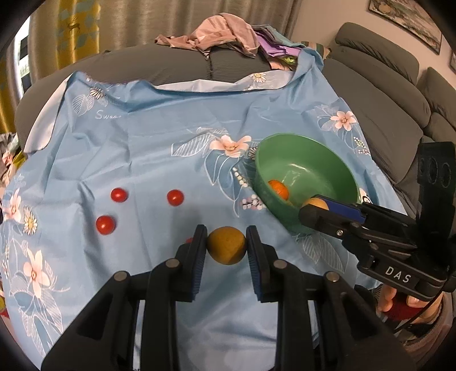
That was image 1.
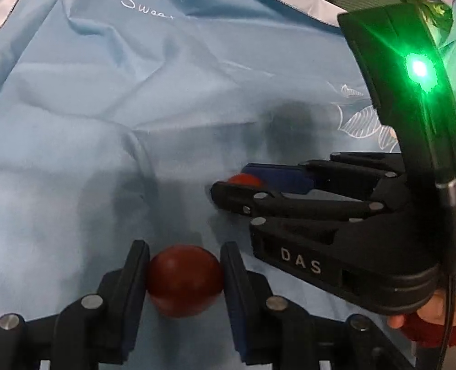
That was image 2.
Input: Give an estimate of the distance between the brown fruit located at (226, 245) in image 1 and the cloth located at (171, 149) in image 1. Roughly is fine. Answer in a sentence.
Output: They're about 0.26 m apart.
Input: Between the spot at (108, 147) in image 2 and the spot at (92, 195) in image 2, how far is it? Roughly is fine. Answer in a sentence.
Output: The distance is about 0.03 m.
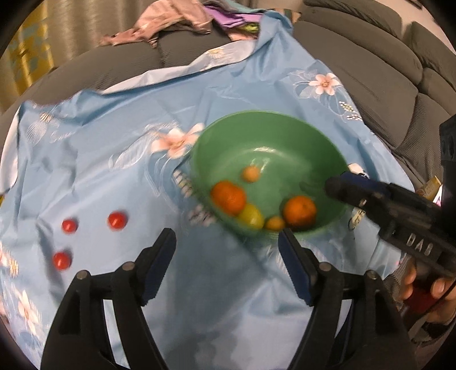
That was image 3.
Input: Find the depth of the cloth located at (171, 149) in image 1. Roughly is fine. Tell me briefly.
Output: Roughly 0.32 m.
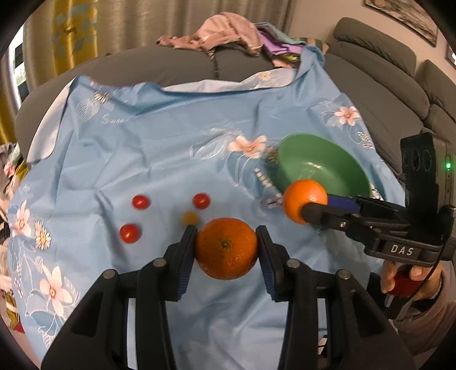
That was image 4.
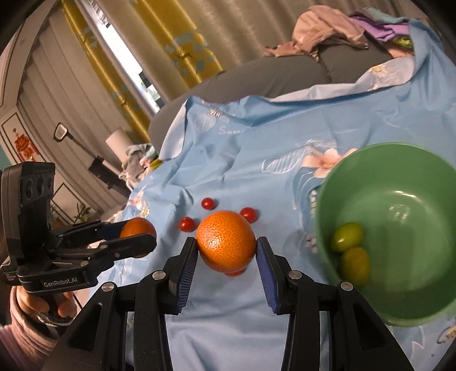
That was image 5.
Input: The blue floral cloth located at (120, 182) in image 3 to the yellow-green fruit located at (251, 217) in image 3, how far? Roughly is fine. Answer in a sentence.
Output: The distance is about 0.22 m.
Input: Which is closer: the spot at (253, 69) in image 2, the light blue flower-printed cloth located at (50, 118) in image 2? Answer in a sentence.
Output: The light blue flower-printed cloth located at (50, 118) in image 2 is closer to the camera.
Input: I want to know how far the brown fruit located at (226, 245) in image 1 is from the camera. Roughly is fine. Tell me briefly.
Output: Close to 0.10 m.
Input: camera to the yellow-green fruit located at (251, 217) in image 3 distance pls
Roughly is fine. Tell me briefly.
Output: About 0.20 m from the camera.
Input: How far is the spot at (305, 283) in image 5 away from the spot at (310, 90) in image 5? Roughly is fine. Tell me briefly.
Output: ~0.54 m
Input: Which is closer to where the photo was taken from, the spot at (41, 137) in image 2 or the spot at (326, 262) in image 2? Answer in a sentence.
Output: The spot at (326, 262) in image 2 sits closer.
